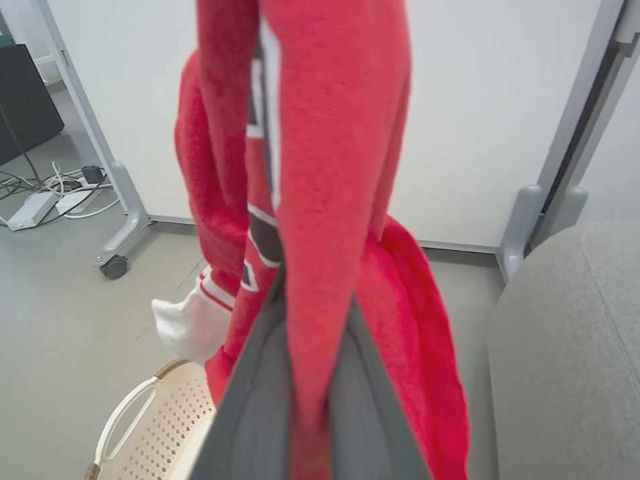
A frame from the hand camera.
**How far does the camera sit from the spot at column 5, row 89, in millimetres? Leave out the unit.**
1364

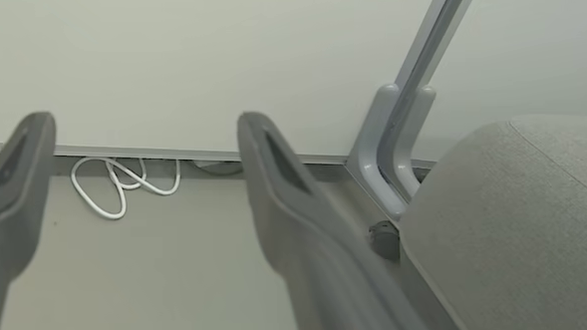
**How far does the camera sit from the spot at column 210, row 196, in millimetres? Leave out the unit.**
886

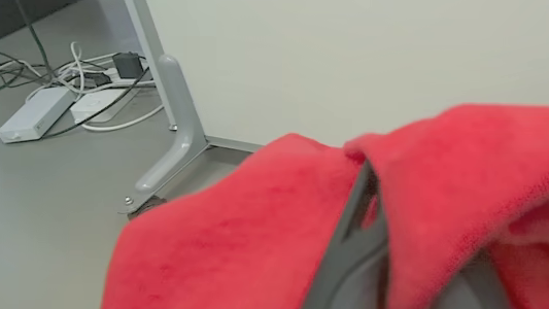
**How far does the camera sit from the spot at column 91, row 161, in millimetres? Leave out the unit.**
1156

